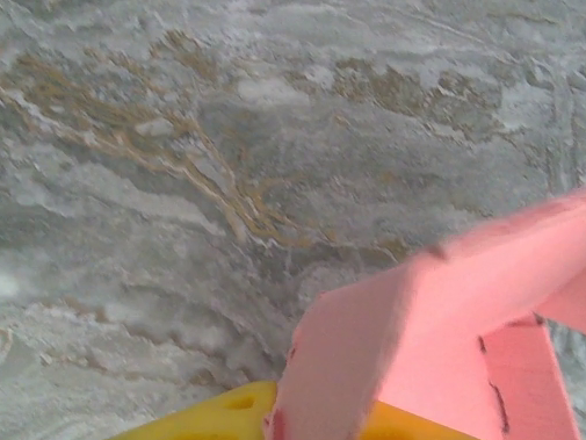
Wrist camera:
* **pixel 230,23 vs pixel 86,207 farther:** pixel 230,23
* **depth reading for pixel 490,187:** 27.9 cm
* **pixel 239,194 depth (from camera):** 21.9 cm
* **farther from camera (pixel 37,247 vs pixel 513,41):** pixel 513,41
